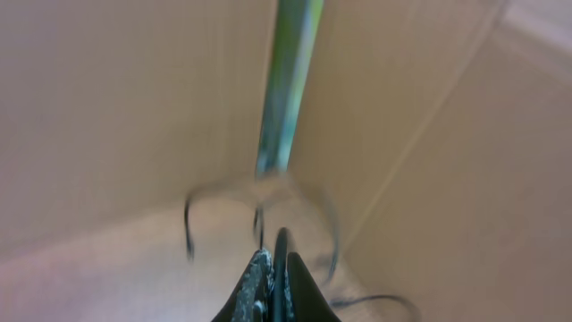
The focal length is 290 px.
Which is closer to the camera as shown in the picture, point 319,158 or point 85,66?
point 85,66

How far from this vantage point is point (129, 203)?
0.501 m

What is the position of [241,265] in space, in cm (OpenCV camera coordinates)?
(-7.1, 17.9, 49.2)

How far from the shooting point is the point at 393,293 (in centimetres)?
42.0

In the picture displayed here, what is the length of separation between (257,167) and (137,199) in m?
0.232

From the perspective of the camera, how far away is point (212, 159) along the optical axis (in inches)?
20.66

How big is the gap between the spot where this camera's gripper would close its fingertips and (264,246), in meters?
0.444

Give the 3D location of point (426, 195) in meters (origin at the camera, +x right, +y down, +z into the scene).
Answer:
(0.158, 0.040, 0.319)

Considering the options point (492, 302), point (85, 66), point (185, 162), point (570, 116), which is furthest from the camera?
point (185, 162)

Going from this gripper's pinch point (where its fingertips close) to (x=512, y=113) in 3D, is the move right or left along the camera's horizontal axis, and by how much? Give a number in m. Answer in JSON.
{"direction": "right", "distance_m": 0.177}

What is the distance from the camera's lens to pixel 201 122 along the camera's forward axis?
1.493ft

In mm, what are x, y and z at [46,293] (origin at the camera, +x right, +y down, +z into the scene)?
(-353, 200, 427)

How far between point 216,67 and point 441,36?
274mm

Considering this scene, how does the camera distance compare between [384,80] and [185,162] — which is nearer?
[384,80]

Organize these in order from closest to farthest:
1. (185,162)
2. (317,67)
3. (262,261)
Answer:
(262,261), (317,67), (185,162)

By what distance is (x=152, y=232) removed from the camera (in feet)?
1.680

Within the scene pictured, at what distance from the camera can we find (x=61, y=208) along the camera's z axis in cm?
44.2

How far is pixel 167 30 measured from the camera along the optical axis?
1.106 ft

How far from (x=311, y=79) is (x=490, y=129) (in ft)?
0.890

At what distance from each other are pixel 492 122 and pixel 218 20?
31.3 cm

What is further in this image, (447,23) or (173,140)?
(173,140)

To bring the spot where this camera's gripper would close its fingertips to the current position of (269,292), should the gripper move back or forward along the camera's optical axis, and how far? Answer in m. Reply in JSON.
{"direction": "back", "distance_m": 0.026}

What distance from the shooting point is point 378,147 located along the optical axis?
0.367 m

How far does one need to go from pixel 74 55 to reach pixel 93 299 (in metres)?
0.347

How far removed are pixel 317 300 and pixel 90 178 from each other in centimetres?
47.0

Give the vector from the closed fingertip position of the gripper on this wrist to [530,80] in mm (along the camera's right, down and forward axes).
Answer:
(177, -92, 111)

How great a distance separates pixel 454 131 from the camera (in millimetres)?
269
